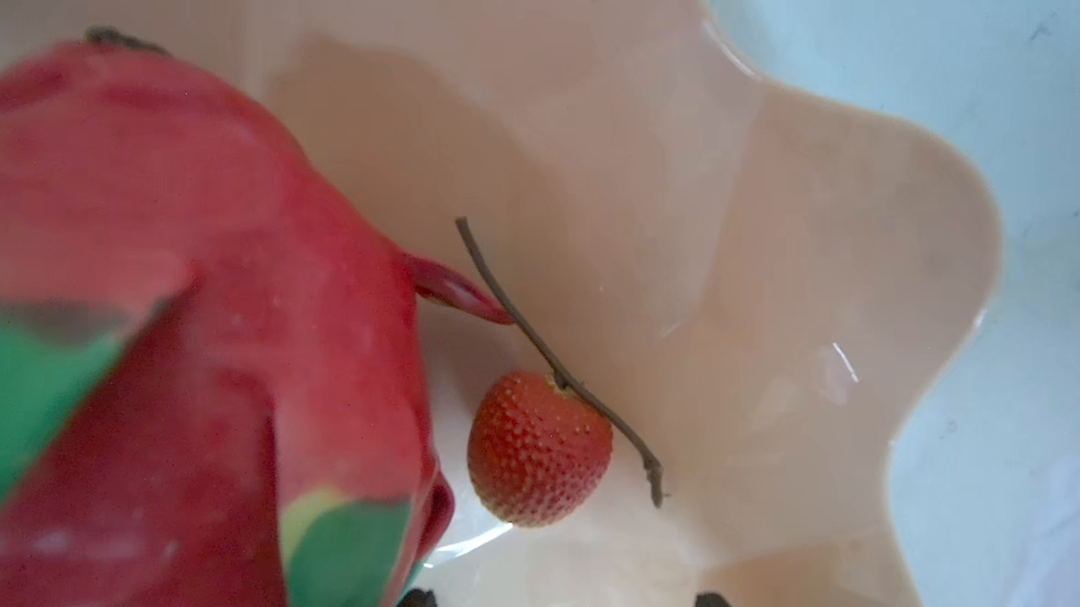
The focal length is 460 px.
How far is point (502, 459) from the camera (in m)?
0.111
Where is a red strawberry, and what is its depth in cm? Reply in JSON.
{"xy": [538, 440], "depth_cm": 11.2}
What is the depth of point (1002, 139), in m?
0.138
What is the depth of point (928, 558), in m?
0.153
